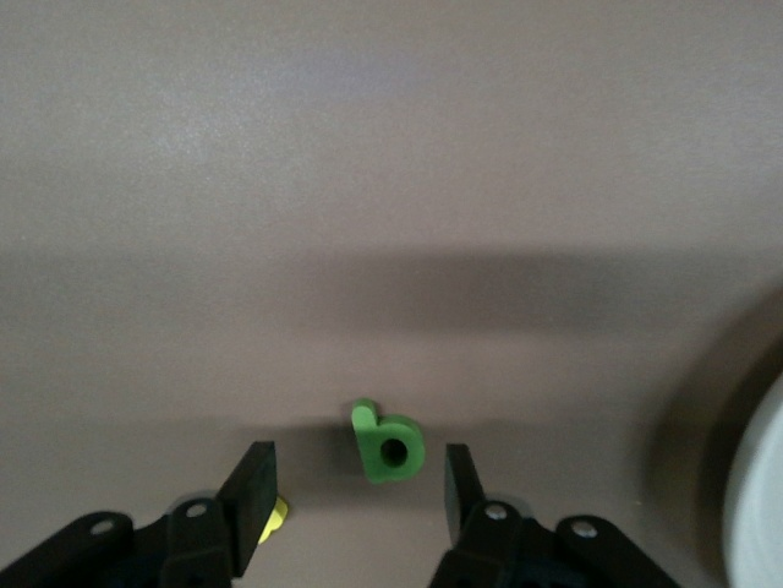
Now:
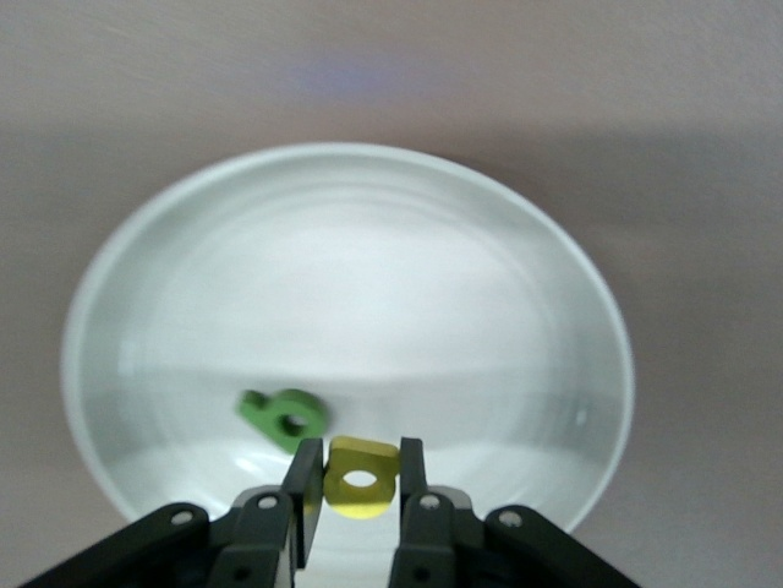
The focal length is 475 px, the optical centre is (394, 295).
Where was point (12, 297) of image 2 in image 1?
[612, 379]
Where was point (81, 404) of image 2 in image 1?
[746, 492]
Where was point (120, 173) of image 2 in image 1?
[765, 258]
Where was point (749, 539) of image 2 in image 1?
out of view
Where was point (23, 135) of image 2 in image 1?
[687, 224]
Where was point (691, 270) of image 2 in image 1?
out of view
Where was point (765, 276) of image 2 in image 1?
out of view
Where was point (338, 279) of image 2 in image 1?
out of view
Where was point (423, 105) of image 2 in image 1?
out of view
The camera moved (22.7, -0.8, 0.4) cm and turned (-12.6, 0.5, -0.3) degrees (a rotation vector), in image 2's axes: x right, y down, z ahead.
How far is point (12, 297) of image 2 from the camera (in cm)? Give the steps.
Same point in image 1: (612, 379)
Lens distortion: small
Corrected for the turn = (612, 379) rotated by (12.6, -0.5, 0.3) degrees = (604, 275)
Parallax in x = 604 - 12 = 592 px
Pixels from centre = 604 - 394 = 210 px
Depth = (focal length · move right - pixels from centre · move ahead) / parallax = (475 · 22.7 - 210 · 0.4) / 592 = (10782.5 - 84) / 592 = 10698.5 / 592 = 18.1 cm
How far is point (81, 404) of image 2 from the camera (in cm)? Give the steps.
Same point in image 1: (746, 492)
Lens distortion: small
Corrected for the turn = (746, 492) rotated by (12.6, -0.5, 0.3) degrees = (717, 379)
Parallax in x = 717 - 81 = 636 px
Pixels from centre = 717 - 394 = 323 px
Depth = (focal length · move right - pixels from centre · move ahead) / parallax = (475 · 22.7 - 323 · 0.4) / 636 = (10782.5 - 129.2) / 636 = 10653.3 / 636 = 16.8 cm
